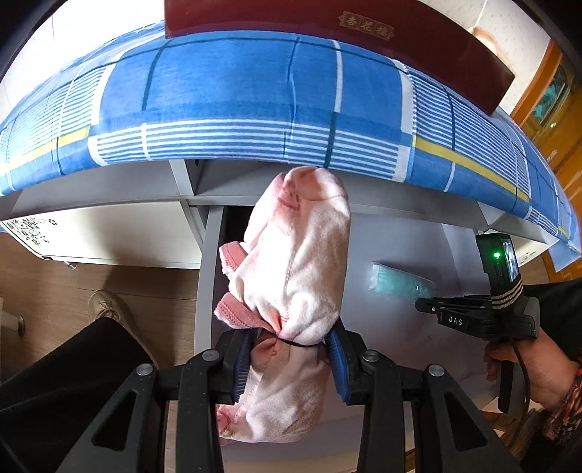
(1) Now determine: the point at (265, 278) or the point at (469, 323), which is farther from the camera?
1: the point at (469, 323)
2: the point at (265, 278)
Solution: 1
(2) Estimate the true distance between the point at (391, 99) and the point at (292, 132).
1: 2.8 in
2: 4.5 in
Solution: 1
(3) Depth-wise, how much farther is the point at (206, 253) than the point at (292, 132)?
1: 15.3 in
2: 9.6 in
3: 6.1 in
Solution: 3
(4) please estimate depth for the point at (215, 158)
1: 0.6 in
2: 1.2 in
3: 2.5 in
4: 5.2 in
Solution: 4
